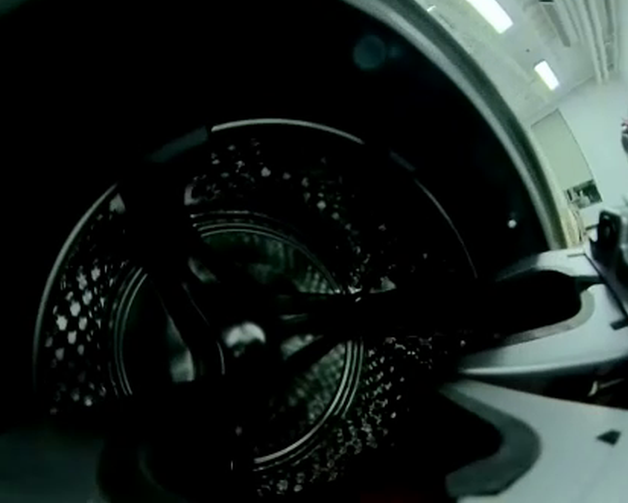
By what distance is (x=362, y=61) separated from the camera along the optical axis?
9.8 cm

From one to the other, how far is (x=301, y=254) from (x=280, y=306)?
129 millimetres

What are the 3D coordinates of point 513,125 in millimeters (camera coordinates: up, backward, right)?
(126, -161, 189)

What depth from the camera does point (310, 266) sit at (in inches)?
21.07

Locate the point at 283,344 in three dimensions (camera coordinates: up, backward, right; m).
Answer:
(-0.201, -0.475, -0.068)

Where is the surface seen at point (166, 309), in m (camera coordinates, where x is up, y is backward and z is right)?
(-0.099, -0.365, -0.262)

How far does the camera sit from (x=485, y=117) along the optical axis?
0.12 m

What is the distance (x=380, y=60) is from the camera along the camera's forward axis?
3.79 inches

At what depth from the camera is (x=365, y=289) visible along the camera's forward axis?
0.49 meters

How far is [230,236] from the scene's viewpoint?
0.48 metres

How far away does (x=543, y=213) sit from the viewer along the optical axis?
14.6 centimetres

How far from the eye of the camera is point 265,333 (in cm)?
47.1

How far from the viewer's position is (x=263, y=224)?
1.662ft
